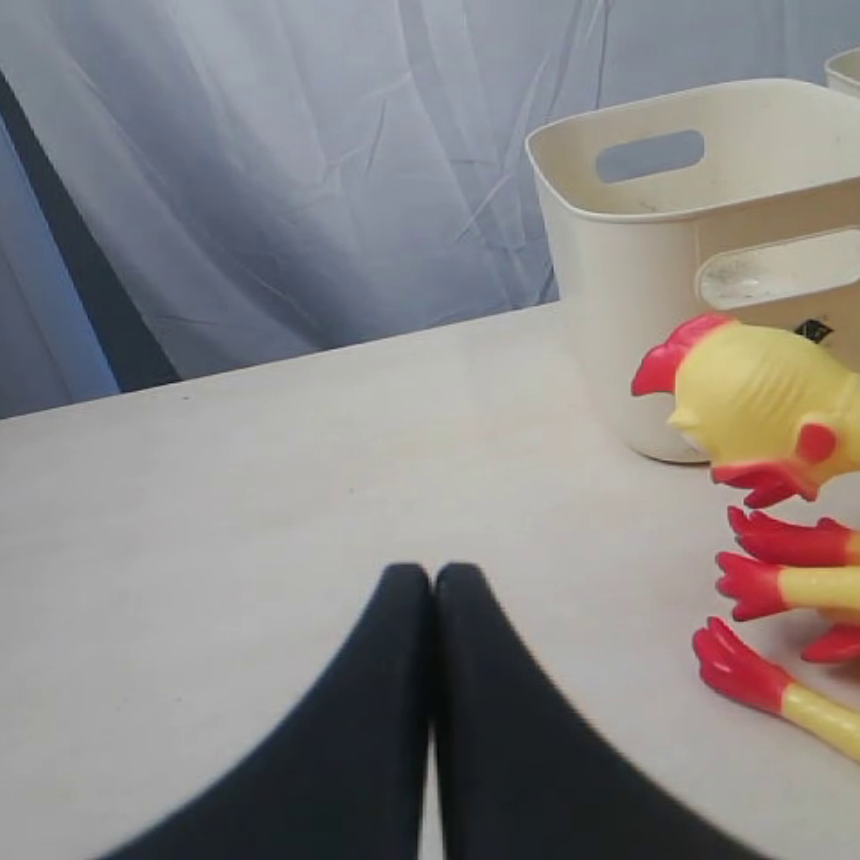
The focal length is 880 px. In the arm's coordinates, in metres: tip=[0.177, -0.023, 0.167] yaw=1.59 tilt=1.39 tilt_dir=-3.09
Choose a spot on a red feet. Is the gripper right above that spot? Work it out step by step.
Red feet: pixel (733, 670)
Spot straight below the gripper: below the image
Error right in the image ≈ 0.081 m
Error up in the image ≈ 0.137 m
Image right, in the arm's axes = (cos(yaw), sin(yaw)) = (cos(1.59), sin(1.59)) = (-0.019, 1.000)
Image up, in the arm's axes = (-sin(yaw), cos(yaw)) = (-1.000, -0.019)
Move = error right × image right + error up × image up = 0.081 × (-0.019, 1.000) + 0.137 × (-1.000, -0.019) = (-0.139, 0.078) m
Target = tip + move = (0.177, -0.023) + (-0.139, 0.078) = (0.038, 0.055) m
Distance to move = √((-0.139)² + 0.078²) = 0.159 m
Lined up (within 0.02 m)? 0.159 ≥ 0.02, so no
